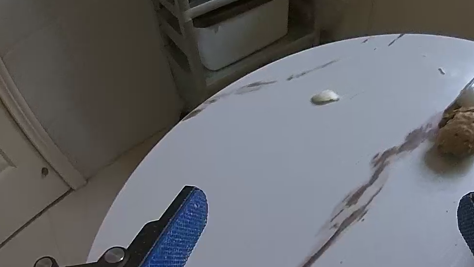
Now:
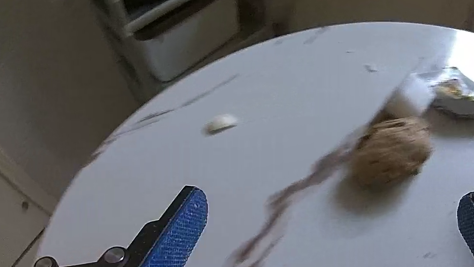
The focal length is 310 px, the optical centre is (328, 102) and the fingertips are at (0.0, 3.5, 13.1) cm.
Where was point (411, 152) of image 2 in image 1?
out of view
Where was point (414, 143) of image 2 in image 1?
out of view
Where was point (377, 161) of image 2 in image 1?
[458, 134]
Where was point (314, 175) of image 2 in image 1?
[405, 144]
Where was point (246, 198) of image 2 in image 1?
[349, 158]
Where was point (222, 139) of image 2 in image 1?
[324, 111]
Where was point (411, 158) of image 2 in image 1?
out of view
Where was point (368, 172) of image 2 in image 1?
[452, 142]
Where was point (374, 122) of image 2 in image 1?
[450, 109]
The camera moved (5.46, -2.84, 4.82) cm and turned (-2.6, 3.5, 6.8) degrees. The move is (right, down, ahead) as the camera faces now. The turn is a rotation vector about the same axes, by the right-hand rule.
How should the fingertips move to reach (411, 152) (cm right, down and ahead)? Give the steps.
Match in image 1: out of view, so can't triangulate
Depth ≈ 17.4 cm
Right of the camera ≈ 4.8 cm
Down from the camera ≈ 2.9 cm
From the fingertips = (right, down, depth) - fingertips = (4.8, 2.9, 17.4) - (0.0, 3.5, 13.1) = (4.8, -0.6, 4.3) cm
Between the fingers? no
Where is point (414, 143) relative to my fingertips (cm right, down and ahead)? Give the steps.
Match in image 1: out of view, so can't triangulate
Depth ≈ 17.5 cm
Right of the camera ≈ 5.0 cm
Down from the camera ≈ 2.4 cm
From the fingertips = (right, down, depth) - fingertips = (5.0, 2.4, 17.5) - (0.0, 3.5, 13.1) = (5.0, -1.1, 4.4) cm
Between the fingers? no
